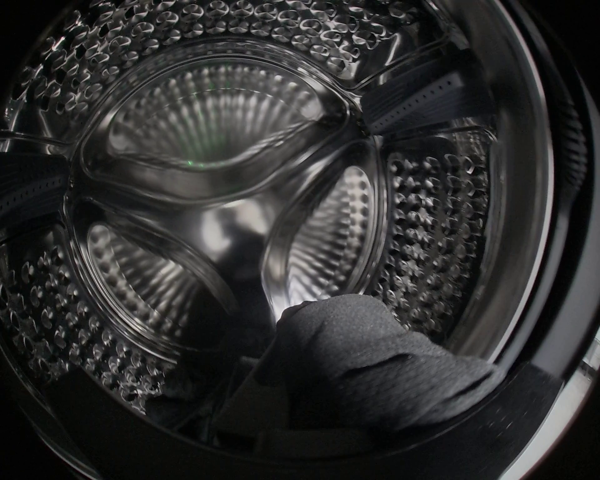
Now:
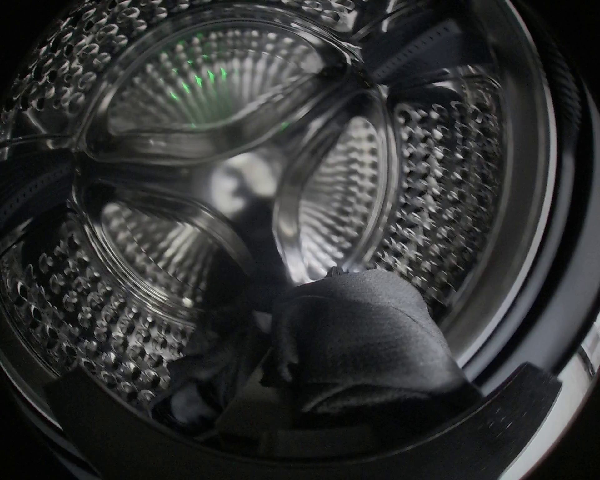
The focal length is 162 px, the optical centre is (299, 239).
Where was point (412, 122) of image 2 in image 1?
[404, 172]
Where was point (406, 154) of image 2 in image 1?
[396, 202]
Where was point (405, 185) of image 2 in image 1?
[394, 232]
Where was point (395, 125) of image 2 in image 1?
[388, 174]
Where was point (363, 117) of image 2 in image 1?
[357, 166]
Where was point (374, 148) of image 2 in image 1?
[366, 195]
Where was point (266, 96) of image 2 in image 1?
[267, 140]
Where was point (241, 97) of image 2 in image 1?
[240, 138]
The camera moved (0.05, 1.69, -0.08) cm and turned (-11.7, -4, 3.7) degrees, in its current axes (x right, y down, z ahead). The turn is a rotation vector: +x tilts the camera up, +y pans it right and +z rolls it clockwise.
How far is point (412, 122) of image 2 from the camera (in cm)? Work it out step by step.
Match in image 1: (404, 172)
Lens distortion: too large to triangulate
Depth by eye ≈ 15.2 cm
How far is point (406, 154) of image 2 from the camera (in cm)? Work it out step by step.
Match in image 1: (396, 202)
Lens distortion: too large to triangulate
Depth by eye ≈ 19.2 cm
